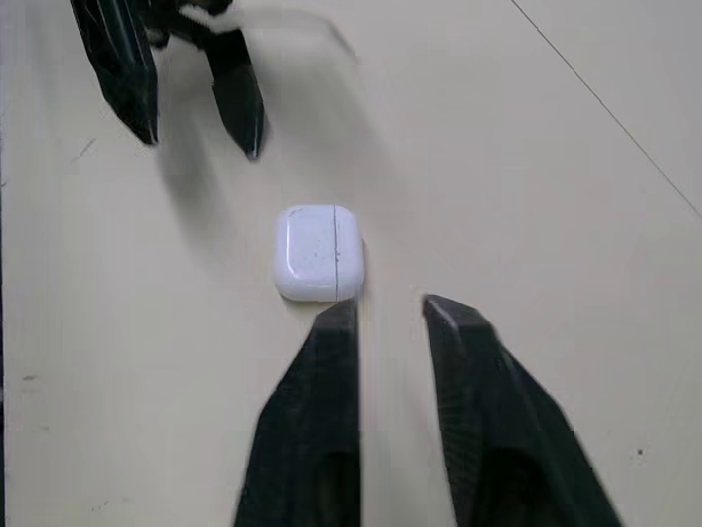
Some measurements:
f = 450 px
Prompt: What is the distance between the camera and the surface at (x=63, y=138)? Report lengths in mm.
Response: 257 millimetres

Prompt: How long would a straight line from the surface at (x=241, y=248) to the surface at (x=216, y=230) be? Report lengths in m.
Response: 0.02 metres

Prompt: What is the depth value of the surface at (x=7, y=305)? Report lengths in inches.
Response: 8 inches

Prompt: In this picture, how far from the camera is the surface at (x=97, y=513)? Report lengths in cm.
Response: 17 centimetres

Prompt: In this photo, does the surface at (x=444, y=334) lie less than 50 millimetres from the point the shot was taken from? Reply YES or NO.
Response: NO

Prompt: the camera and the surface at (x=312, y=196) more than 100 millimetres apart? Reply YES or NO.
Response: YES

